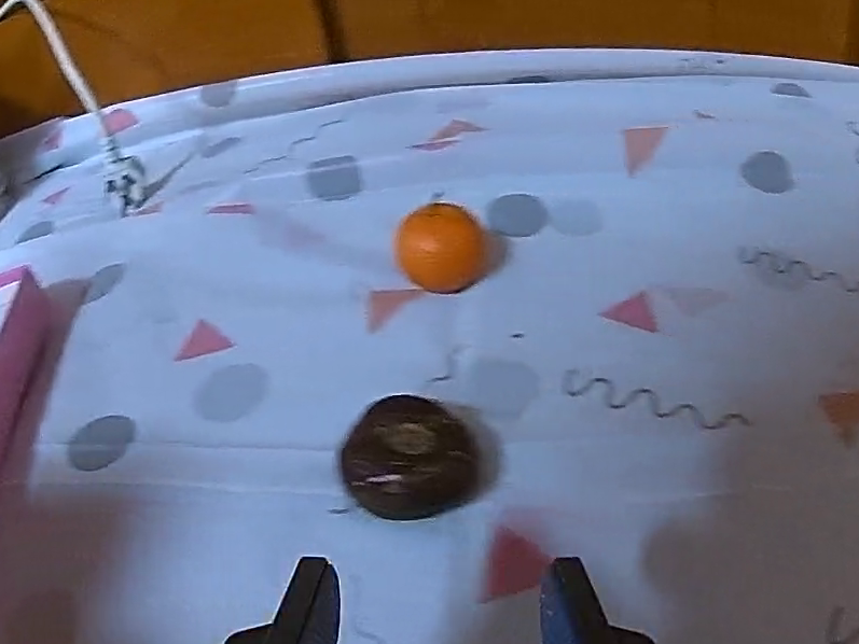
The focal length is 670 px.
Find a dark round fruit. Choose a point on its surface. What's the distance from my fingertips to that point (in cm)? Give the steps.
Where the fingertips would meet: pixel (443, 578), depth ≈ 12.9 cm
Dark round fruit: pixel (414, 472), depth ≈ 19.5 cm
Ahead = object depth − fingertip depth = 19.5 − 12.9 = 6.6 cm
Right of the fingertips ≈ -0.8 cm
Down from the fingertips ≈ -1.4 cm
Total distance = √(ahead² + right² + down²) = √(6.6² + (-0.8)² + (-1.4)²) = 6.8 cm
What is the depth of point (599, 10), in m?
0.391
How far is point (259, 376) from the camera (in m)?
0.261
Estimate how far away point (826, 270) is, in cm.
27.0
